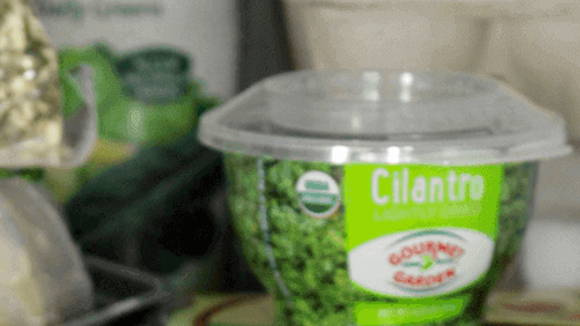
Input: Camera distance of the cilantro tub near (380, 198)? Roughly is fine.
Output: about 54cm
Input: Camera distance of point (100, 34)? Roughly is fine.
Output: about 66cm
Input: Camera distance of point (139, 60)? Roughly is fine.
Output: about 66cm
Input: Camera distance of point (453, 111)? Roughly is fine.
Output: about 57cm
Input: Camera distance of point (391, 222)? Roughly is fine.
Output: about 54cm
